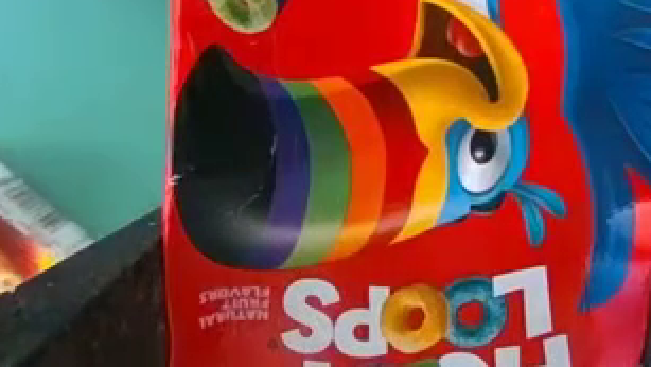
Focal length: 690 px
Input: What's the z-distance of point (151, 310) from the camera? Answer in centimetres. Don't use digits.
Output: nine centimetres
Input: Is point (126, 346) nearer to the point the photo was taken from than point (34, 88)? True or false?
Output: true
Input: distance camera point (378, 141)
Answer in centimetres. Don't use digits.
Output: eight centimetres
